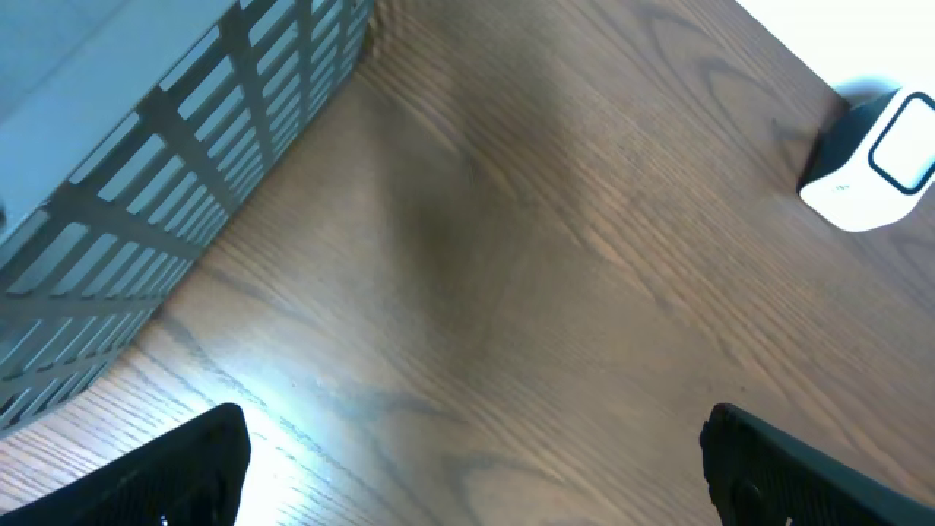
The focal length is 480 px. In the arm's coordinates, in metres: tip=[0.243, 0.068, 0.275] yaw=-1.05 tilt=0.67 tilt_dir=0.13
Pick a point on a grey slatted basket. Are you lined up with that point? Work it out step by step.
Grey slatted basket: at (102, 250)
Spot straight below the gripper: (361, 361)
Error right in the image ~ -0.114 m
Error up in the image ~ 0.051 m
Image right, in the arm's axes = (cos(yaw), sin(yaw)) = (cos(-1.05), sin(-1.05)) = (0.498, -0.867)
Image up, in the arm's axes = (-sin(yaw), cos(yaw)) = (0.867, 0.498)
Move = error right * image right + error up * image up = -0.114 * (0.498, -0.867) + 0.051 * (0.867, 0.498) = (-0.013, 0.124) m
Target = tip + move = (0.243, 0.068) + (-0.013, 0.124) = (0.230, 0.192) m
Distance to move = sqrt((-0.013)**2 + 0.124**2) = 0.125 m
Lined up (within 0.02 m)? 0.125 >= 0.02, so no
